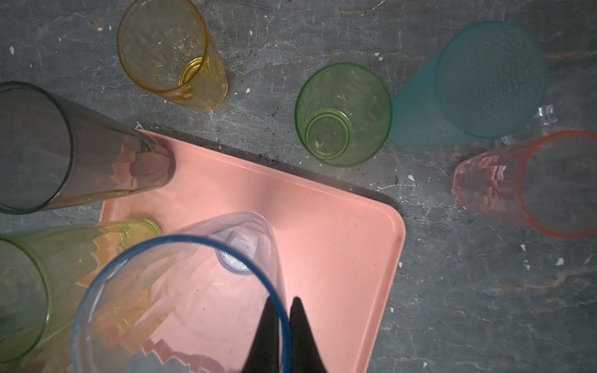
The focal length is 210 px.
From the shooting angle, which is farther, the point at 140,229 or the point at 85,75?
the point at 85,75

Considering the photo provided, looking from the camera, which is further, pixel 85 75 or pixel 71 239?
pixel 85 75

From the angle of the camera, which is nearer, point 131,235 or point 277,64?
point 131,235

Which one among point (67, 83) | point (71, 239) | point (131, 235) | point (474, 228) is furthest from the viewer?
point (67, 83)

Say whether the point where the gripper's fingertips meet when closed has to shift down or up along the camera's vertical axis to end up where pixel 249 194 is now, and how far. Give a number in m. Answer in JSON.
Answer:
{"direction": "up", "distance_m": 0.041}

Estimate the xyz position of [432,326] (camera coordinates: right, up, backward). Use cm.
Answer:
(19.2, -17.0, -27.0)

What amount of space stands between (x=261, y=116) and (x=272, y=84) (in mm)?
40

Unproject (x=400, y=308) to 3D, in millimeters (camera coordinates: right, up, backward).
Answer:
(150, -148, -271)

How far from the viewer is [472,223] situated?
0.867 ft

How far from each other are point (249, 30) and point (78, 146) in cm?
22.8

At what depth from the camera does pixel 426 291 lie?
0.269 m

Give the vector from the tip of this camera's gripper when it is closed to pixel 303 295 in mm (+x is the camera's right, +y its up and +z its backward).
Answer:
(25, -84, -180)

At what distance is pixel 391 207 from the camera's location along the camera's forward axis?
254 millimetres

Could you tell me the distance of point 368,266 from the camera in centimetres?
26.8

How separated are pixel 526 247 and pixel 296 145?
0.313 m

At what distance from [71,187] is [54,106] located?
0.169 ft

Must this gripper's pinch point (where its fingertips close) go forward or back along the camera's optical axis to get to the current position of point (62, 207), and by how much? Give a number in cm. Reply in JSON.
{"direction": "forward", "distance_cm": 5.8}

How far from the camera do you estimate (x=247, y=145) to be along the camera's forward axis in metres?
0.275

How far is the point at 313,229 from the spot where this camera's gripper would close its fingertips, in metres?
0.180

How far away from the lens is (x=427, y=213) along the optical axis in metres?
0.266

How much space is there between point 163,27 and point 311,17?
0.174 metres

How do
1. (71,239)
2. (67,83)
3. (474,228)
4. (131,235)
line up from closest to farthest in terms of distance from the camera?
(71,239) < (131,235) < (474,228) < (67,83)

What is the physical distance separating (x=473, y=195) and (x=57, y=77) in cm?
54.1

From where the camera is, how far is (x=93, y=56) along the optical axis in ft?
0.924

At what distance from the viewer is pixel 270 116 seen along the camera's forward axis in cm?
27.2

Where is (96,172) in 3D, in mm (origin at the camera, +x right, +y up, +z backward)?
(-142, 10, -158)

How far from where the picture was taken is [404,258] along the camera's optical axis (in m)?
0.269
